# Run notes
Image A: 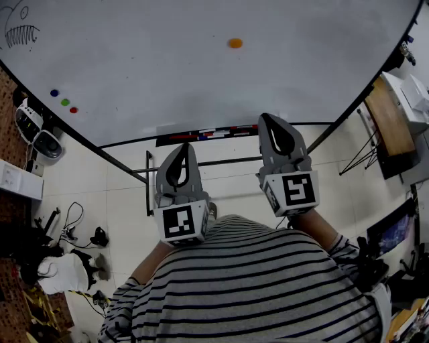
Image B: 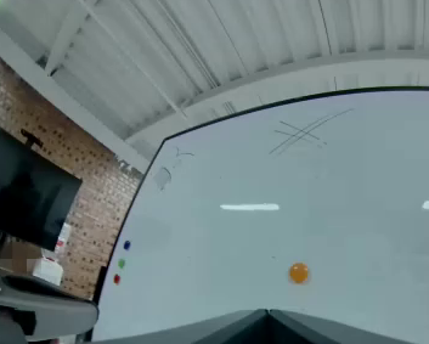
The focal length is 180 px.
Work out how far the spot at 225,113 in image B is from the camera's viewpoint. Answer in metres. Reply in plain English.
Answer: It's about 2.35 m away.
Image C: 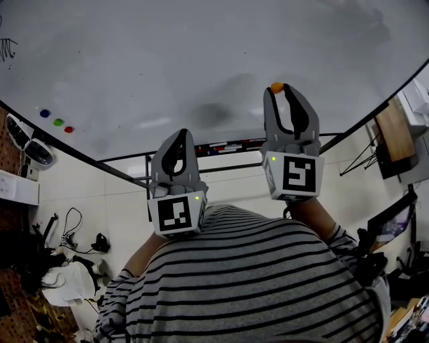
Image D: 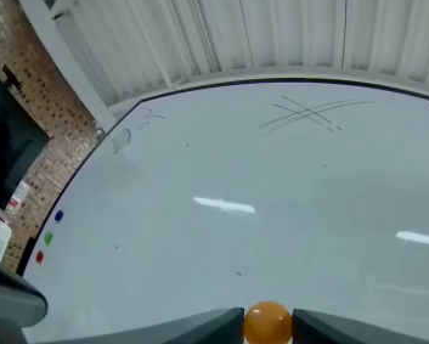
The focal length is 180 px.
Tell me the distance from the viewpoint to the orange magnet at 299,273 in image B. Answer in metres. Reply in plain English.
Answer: Its depth is about 0.23 m.
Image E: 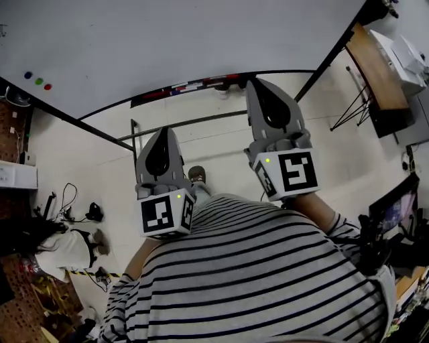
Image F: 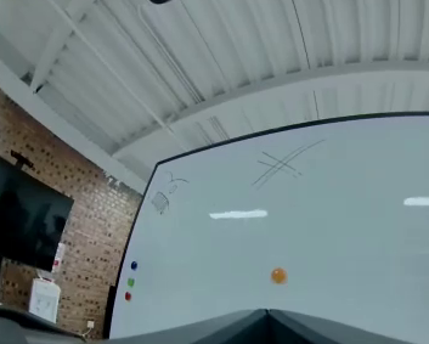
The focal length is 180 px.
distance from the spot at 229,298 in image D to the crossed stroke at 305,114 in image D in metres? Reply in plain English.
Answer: roughly 0.32 m
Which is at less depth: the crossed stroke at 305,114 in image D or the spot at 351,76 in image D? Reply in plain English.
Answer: The crossed stroke at 305,114 in image D is closer to the camera.
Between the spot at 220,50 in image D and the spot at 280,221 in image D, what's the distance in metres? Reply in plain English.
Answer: Best guess: 2.02 m.
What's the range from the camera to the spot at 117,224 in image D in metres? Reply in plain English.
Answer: Around 0.30 m.
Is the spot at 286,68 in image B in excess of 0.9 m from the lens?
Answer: yes
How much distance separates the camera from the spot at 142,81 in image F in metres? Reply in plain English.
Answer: Close to 2.16 m.
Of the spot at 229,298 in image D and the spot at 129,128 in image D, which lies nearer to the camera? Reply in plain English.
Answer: The spot at 229,298 in image D is closest.
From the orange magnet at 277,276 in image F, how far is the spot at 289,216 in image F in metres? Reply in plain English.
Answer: 0.14 m or so.
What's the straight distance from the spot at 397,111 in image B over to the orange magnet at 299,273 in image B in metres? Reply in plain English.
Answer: The distance is about 0.43 m.
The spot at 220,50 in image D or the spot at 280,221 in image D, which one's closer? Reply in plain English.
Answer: It looks like the spot at 280,221 in image D is nearer.
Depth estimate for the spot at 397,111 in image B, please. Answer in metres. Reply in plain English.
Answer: Roughly 0.30 m.
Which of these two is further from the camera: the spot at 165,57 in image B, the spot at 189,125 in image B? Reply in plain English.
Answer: The spot at 189,125 in image B, it's more distant.
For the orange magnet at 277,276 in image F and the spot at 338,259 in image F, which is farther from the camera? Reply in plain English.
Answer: It's the orange magnet at 277,276 in image F.
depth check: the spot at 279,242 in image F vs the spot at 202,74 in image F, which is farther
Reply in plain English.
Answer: I'd go with the spot at 202,74 in image F.
